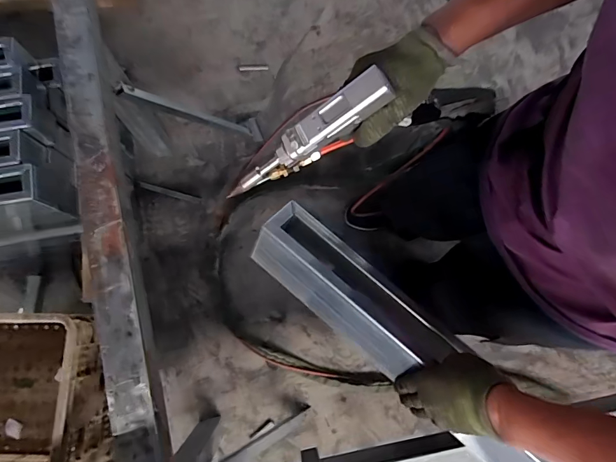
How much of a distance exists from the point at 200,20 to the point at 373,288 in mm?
1570

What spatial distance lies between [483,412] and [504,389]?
39 mm

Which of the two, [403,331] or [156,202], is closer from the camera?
[403,331]

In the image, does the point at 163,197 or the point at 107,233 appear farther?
the point at 163,197

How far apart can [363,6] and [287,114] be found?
58.8 cm

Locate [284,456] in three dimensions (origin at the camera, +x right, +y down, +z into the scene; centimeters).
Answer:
(-8.2, 75.1, 130.2)

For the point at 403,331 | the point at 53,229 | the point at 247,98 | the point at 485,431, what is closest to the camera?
the point at 485,431

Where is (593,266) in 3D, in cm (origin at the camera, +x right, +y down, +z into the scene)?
(28.1, 3.5, 39.3)

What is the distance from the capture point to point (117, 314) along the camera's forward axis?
0.745m

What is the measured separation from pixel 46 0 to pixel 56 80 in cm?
95.7

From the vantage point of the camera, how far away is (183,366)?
4.385 ft

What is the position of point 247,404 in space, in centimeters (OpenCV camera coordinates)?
(-20.4, 58.2, 130.6)

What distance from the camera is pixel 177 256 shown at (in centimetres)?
146.0

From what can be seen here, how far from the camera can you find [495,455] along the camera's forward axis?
63.1 centimetres

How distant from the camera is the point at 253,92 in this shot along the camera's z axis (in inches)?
62.74

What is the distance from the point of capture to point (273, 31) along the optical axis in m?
1.660

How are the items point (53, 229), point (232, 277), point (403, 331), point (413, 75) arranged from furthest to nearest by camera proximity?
point (232, 277) → point (53, 229) → point (403, 331) → point (413, 75)

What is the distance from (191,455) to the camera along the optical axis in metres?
1.027

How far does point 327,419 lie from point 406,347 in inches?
35.80

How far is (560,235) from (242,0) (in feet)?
5.564

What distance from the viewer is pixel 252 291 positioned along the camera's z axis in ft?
4.643

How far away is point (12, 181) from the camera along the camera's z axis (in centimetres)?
79.7

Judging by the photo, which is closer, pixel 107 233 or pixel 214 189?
pixel 107 233
